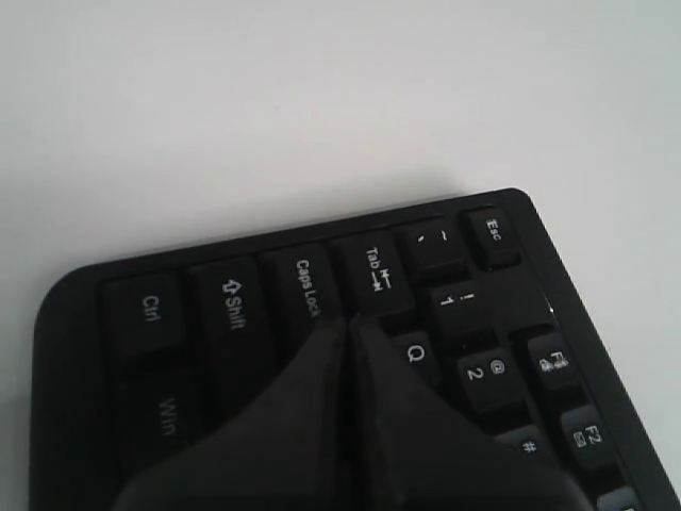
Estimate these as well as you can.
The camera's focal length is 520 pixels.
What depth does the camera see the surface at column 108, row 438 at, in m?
Roughly 0.111 m
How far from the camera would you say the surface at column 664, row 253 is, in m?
Roughly 0.188 m
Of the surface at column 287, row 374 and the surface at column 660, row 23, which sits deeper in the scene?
The surface at column 660, row 23
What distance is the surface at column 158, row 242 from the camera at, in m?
Roughly 0.145 m
